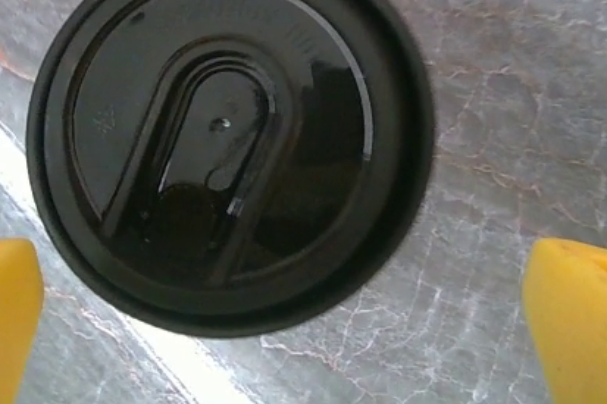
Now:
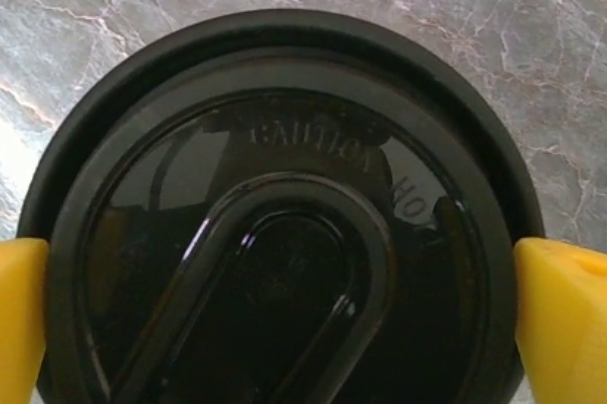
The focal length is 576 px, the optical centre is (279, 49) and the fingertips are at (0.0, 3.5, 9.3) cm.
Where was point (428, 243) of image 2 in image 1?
[321, 70]
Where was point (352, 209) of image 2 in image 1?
[258, 53]
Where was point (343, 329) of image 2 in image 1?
[271, 140]
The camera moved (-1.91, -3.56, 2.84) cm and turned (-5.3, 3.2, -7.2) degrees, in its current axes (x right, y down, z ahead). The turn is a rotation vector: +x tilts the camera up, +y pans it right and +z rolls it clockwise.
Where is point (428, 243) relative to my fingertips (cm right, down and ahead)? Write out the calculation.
Same point in image 1: (321, 70)
Lens distortion: small
Corrected for the turn = (321, 70) rotated by (5.3, -3.2, 7.2) degrees = (289, 20)
Disparity in y = 20 − 243 = -223 px
Pixels from centre = 20 − 49 = -29 px
Depth = (focal length × move down − pixels from centre × move ahead) ÷ disparity = (576 × (-3.56) − (-29) × 2.84) ÷ (-223) = (-2050.56 − (-82.36)) ÷ (-223) = -1968.2 ÷ (-223) = 8.8 cm
Right of the camera = (x − centre x) × depth ÷ focal length = (428 − 279) × 8.8 ÷ 576 = 2.3 cm
Down from the camera = (y − centre y) × depth ÷ focal length = (243 − 49) × 8.8 ÷ 576 = 3.0 cm
Offset = (right, down, depth) − fingertips = (2.3, 3.0, 8.8) − (0.0, 3.5, 9.3) = (2.3, -0.5, -0.5) cm
Between the fingers? maybe
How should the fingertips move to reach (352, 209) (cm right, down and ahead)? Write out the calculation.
Same point in image 1: (258, 53)
Lens distortion: small
Corrected for the turn = (258, 53) rotated by (5.3, -3.2, 7.2) degrees = (229, -5)
Disparity in y = -5 − 209 = -214 px
Pixels from centre = -5 − 49 = -54 px
Depth = (focal length × move down − pixels from centre × move ahead) ÷ disparity = (576 × (-3.56) − (-54) × 2.84) ÷ (-214) = (-2050.56 − (-153.36)) ÷ (-214) = -1897.2 ÷ (-214) = 8.9 cm
Right of the camera = (x − centre x) × depth ÷ focal length = (352 − 279) × 8.9 ÷ 576 = 1.1 cm
Down from the camera = (y − centre y) × depth ÷ focal length = (209 − 49) × 8.9 ÷ 576 = 2.5 cm
Offset = (right, down, depth) − fingertips = (1.1, 2.5, 8.9) − (0.0, 3.5, 9.3) = (1.1, -1.0, -0.4) cm
Between the fingers? maybe
